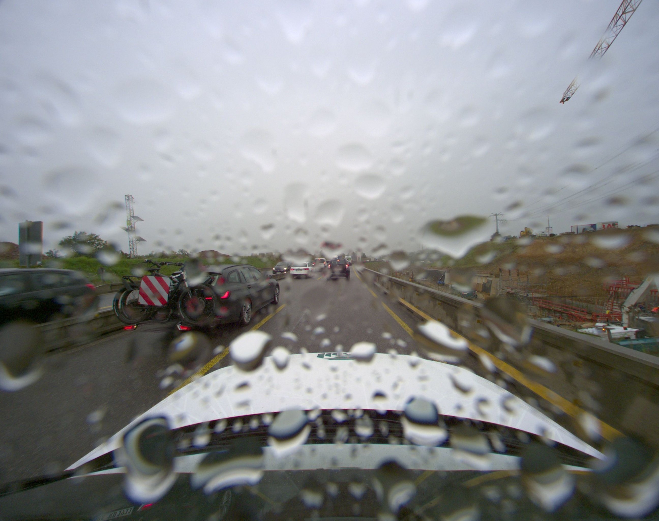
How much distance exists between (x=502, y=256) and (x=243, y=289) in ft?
285

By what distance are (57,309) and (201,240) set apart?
2.07 meters

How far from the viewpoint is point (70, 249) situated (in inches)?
143

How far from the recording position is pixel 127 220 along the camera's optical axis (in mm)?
37774

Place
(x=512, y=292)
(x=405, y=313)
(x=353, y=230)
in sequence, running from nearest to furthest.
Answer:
(x=405, y=313), (x=512, y=292), (x=353, y=230)

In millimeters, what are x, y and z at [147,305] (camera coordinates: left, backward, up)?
(2995, -3959, -731)

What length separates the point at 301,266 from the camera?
66.9 ft

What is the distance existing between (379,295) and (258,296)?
17.8ft

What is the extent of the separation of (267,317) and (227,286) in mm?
1897

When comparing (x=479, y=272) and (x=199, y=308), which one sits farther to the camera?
(x=479, y=272)

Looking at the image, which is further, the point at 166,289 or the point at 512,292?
the point at 512,292

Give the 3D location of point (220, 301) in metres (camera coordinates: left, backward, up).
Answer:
(2.06, -4.45, -0.76)

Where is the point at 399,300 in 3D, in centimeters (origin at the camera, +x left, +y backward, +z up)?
(-219, -829, -139)

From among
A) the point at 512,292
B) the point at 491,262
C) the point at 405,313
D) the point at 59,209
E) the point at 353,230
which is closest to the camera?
the point at 59,209

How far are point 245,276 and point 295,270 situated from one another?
13.9m

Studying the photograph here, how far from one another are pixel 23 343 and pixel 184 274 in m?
2.73

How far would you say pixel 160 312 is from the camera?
402 cm

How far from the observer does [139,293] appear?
396 centimetres

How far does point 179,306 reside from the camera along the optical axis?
4.19 meters

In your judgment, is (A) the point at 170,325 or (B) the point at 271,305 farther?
(B) the point at 271,305

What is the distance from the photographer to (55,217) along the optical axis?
138 inches

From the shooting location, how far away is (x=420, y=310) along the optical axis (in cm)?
651

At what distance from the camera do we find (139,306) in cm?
394
